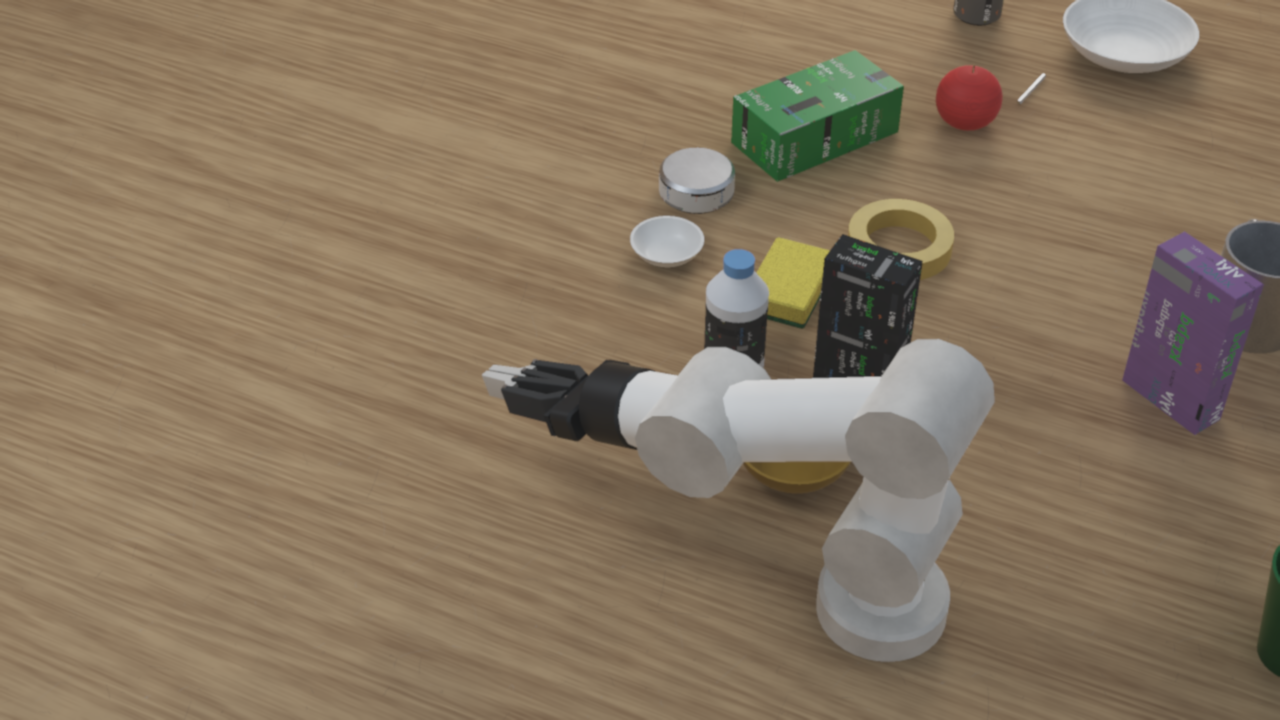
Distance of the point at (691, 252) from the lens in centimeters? About 188 cm.
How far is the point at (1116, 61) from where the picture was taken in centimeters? About 210 cm.
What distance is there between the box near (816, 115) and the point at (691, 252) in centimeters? About 23 cm.
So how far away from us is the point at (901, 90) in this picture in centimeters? About 201 cm.
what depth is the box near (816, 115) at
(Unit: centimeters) About 196 cm.
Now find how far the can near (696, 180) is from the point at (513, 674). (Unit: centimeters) About 67 cm.
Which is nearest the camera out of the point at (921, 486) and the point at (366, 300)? The point at (921, 486).
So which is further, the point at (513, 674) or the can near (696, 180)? The can near (696, 180).
